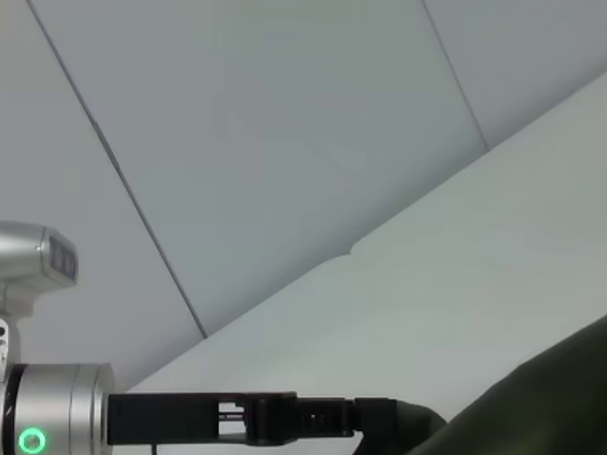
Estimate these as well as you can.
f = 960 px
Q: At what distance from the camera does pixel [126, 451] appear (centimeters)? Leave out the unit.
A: 76.0
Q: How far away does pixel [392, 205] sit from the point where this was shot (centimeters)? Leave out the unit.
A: 104.3
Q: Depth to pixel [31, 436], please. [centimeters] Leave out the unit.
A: 46.1
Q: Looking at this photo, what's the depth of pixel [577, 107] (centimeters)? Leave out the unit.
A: 106.1
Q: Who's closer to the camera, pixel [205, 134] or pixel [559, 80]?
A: pixel [205, 134]
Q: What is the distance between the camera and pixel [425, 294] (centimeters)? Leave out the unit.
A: 76.8
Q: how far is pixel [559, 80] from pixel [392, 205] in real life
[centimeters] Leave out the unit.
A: 27.2
